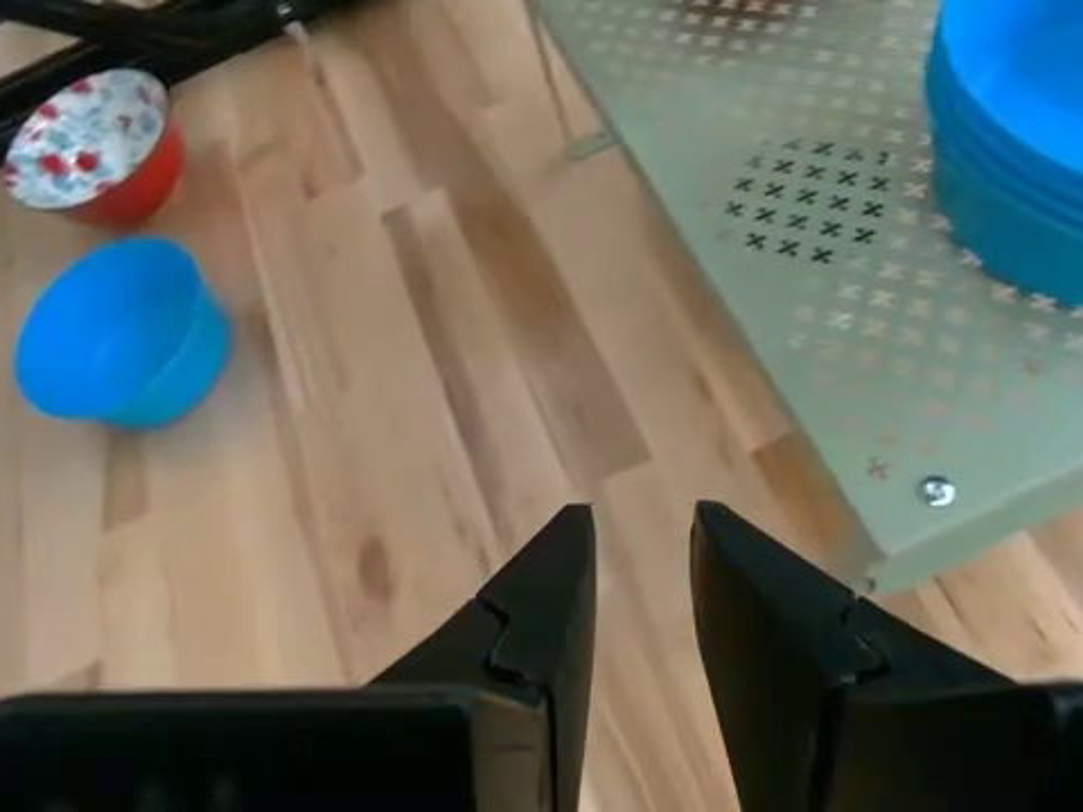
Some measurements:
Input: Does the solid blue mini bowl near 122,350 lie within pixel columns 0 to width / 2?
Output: yes
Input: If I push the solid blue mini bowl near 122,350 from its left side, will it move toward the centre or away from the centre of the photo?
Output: toward the centre
